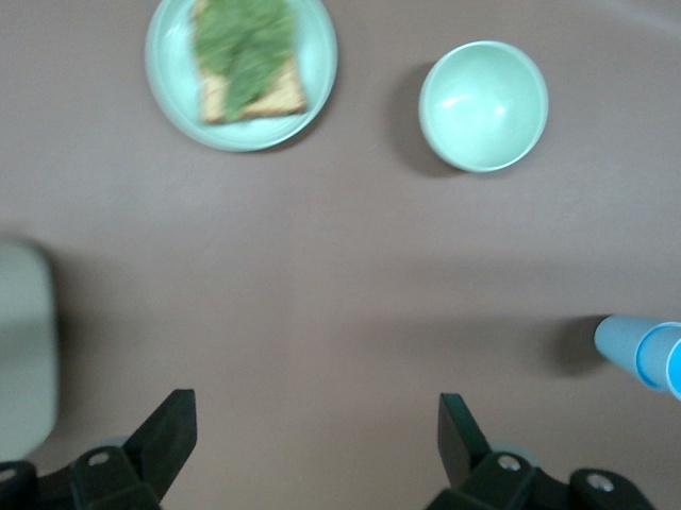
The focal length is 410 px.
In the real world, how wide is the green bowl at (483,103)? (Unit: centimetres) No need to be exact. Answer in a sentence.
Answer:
The estimated width of the green bowl at (483,103) is 14 centimetres.
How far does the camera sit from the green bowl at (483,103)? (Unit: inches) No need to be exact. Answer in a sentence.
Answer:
Looking through the camera, the green bowl at (483,103) is about 19 inches away.
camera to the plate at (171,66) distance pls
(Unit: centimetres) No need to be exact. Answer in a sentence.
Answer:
The plate at (171,66) is at a depth of 46 centimetres.
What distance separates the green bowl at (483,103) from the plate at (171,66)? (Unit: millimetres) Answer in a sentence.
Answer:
The estimated distance from the plate at (171,66) to the green bowl at (483,103) is 357 millimetres.
